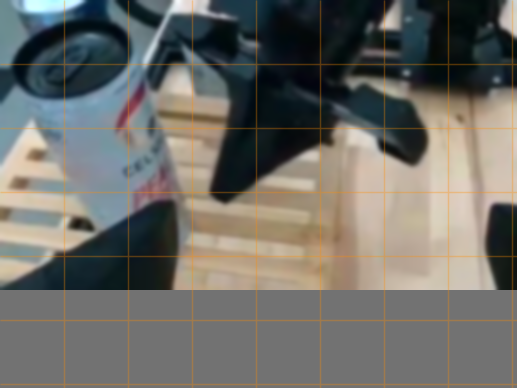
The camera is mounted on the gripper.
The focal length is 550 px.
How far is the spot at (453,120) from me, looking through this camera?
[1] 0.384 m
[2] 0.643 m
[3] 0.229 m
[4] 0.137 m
[2]
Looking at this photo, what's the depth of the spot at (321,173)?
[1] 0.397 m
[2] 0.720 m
[1]
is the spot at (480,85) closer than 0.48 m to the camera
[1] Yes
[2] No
[2]
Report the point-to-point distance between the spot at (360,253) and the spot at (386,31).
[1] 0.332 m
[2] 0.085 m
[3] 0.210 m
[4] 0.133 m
[1]
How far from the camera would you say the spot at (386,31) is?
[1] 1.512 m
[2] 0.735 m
[2]
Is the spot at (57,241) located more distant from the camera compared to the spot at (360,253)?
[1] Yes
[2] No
[2]
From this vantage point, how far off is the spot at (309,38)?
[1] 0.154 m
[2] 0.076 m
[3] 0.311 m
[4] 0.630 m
[3]
